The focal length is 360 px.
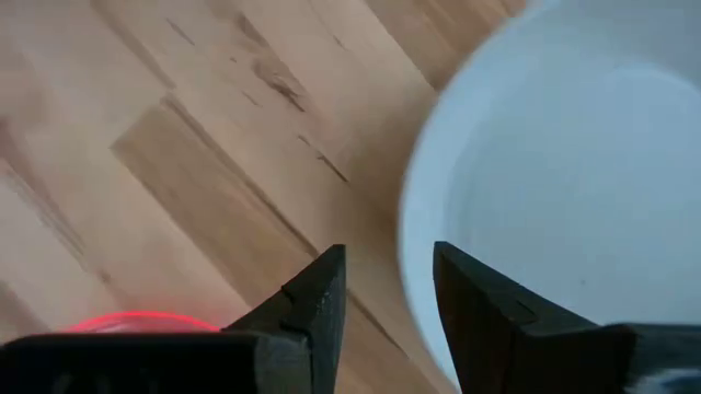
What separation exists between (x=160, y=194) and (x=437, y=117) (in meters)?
0.132

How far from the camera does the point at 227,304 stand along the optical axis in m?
0.177

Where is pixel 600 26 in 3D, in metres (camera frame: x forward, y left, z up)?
(0.150, -0.105, 0.073)

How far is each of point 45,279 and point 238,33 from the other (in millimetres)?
154

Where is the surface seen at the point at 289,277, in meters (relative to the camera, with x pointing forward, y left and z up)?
(0.174, 0.033, -0.039)

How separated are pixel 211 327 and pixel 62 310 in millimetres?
76

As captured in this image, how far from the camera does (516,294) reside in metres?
0.071

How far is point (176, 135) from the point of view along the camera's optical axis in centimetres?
16.4

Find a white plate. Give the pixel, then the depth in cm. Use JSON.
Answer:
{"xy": [570, 197], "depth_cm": 16.9}

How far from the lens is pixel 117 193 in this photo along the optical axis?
16.8cm

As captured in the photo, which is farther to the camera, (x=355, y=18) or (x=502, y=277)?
(x=355, y=18)

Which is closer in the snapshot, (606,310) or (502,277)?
(502,277)

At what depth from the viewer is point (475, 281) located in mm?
78

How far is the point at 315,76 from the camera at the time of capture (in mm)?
160

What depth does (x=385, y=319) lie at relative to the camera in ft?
0.584

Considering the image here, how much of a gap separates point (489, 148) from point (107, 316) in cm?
20.6

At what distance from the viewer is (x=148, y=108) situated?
0.162m

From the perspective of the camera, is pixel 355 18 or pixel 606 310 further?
pixel 606 310
